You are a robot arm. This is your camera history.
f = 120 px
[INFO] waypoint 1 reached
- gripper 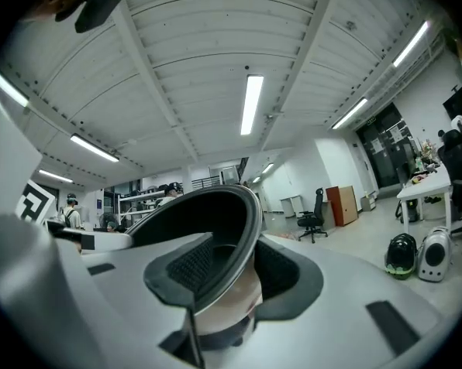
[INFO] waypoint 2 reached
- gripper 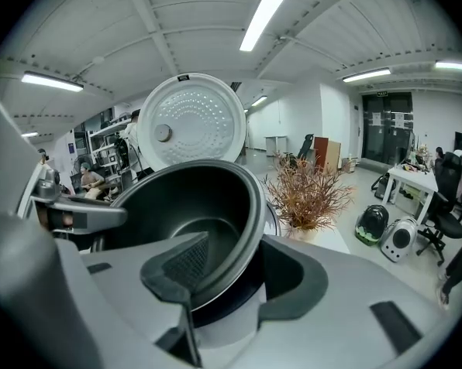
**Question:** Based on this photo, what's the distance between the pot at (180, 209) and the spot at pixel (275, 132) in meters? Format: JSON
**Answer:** {"answer_m": 4.69}

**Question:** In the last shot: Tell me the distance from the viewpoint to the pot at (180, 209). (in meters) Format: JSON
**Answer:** {"answer_m": 0.17}

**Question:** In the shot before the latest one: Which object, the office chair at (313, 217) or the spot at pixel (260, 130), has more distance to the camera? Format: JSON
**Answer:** {"answer": "spot at pixel (260, 130)"}

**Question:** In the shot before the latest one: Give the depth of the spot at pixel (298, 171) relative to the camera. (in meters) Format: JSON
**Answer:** {"answer_m": 3.58}

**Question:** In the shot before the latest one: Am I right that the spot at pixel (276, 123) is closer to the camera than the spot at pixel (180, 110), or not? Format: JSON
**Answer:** {"answer": false}

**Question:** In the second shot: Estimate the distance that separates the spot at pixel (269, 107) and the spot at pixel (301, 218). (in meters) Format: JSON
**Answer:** {"answer_m": 4.93}

